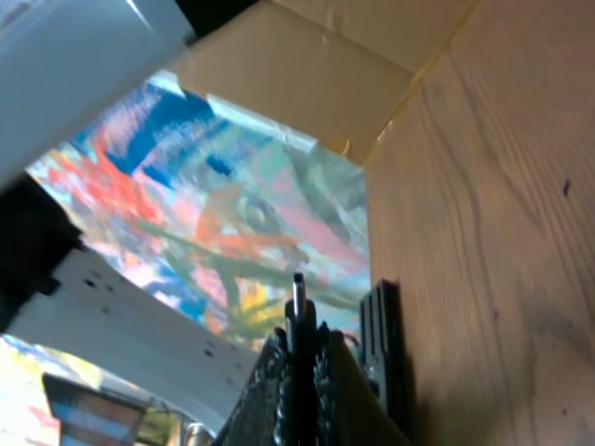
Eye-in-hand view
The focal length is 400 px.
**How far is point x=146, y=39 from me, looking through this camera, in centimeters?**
18.1 cm from the camera.

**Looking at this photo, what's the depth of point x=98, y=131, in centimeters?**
I'd say 87.6 cm.

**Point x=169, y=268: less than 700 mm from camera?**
No

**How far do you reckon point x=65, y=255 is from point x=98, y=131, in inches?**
26.7 in or so.

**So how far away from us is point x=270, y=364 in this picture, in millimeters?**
Maybe 82 mm.

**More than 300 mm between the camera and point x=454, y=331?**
Yes

